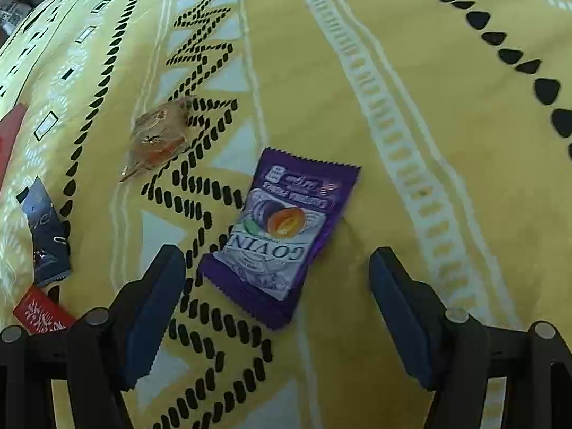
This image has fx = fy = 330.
In the real world, the longest dimension of the purple packet at pixel column 295, row 203 is about 3.0 inches.
The yellow patterned cover at pixel column 466, row 30 and the purple packet at pixel column 295, row 203 sit about 5.9 inches from each other.
Relative to the camera, the yellow patterned cover at pixel column 466, row 30 sits at a depth of 6.5 inches.
